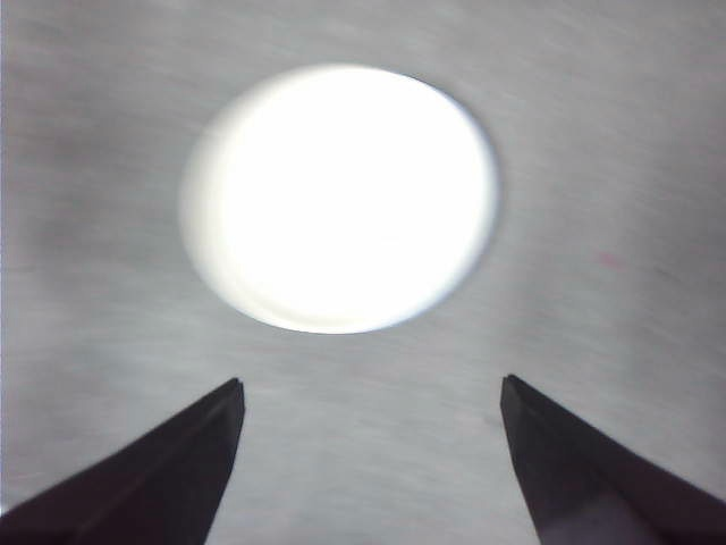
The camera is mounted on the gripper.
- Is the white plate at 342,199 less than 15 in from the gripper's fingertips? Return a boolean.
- true
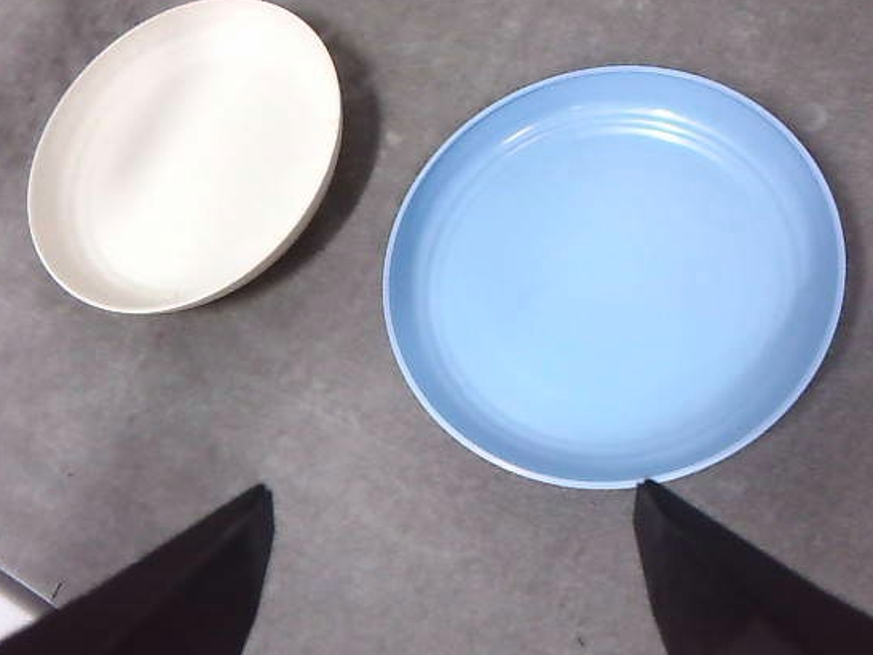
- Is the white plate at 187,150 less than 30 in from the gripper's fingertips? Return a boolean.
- true
